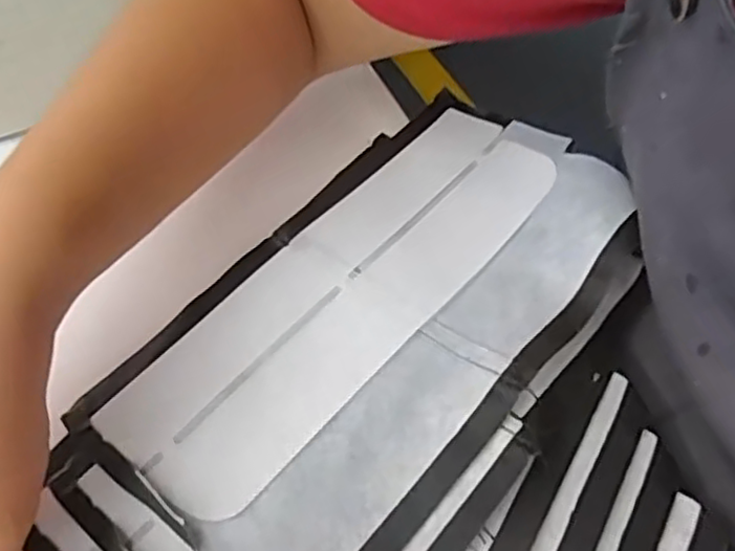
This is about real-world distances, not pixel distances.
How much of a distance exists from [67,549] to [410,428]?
12.4cm

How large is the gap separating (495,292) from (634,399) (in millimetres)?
63

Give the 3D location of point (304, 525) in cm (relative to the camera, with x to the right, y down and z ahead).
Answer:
(-2.1, 8.2, 22.0)

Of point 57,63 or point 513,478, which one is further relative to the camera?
point 57,63

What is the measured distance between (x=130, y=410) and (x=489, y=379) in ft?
0.431

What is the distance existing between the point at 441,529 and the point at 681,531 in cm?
7.8

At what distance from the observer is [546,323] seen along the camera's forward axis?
10.48 inches

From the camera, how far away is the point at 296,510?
22.3cm

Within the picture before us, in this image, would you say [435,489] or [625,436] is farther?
[625,436]

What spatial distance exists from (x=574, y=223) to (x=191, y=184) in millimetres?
155

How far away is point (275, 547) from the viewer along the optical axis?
215 mm

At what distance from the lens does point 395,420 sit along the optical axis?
0.243m

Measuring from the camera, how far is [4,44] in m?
0.391

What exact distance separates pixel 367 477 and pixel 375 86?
20.9 cm

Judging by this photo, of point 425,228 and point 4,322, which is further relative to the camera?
point 425,228

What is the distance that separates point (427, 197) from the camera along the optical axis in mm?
316

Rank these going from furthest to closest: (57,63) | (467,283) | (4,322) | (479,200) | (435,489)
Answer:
(57,63)
(479,200)
(467,283)
(435,489)
(4,322)

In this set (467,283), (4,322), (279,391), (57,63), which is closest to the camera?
(4,322)

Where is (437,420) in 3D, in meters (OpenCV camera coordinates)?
(0.024, 0.051, 0.242)

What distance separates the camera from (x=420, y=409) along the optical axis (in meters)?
0.245

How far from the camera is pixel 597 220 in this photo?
290mm

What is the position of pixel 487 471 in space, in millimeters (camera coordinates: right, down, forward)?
(39, 65, 230)

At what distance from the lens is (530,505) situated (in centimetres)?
23.0
